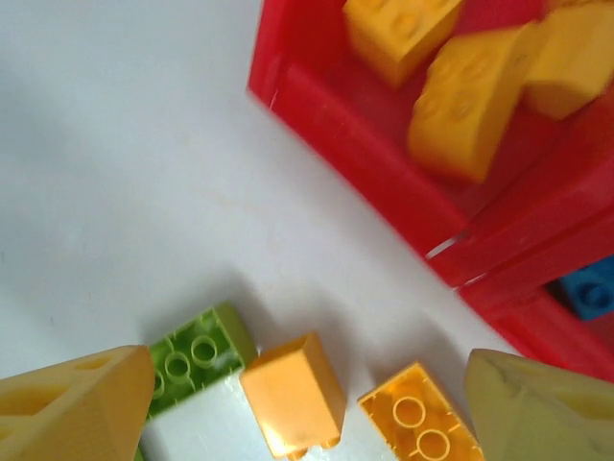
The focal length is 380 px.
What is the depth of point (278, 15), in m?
0.134
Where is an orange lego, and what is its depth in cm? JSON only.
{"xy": [295, 394], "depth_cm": 15.7}
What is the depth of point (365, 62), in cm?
18.0
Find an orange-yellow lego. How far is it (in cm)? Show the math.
Location: (463, 109)
Opposite edges: (428, 73), (513, 110)
Span in the image = √((513 − 428)² + (110 − 73)²) = 93 px
Physical span ≈ 3.7 cm
Distance from the camera = focal length × physical span / span in the image = 380 × 3.7 / 93 = 15.1 cm
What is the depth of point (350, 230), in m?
0.184
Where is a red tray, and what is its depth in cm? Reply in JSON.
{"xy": [467, 230], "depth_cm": 13.1}
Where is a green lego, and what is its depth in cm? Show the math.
Location: (212, 346)
Opposite edges: (173, 331), (205, 387)
Span in the image = √((205 − 173)² + (387 − 331)²) = 64 px
Physical span ≈ 3.0 cm
Distance from the camera = focal length × physical span / span in the image = 380 × 3.0 / 64 = 17.8 cm
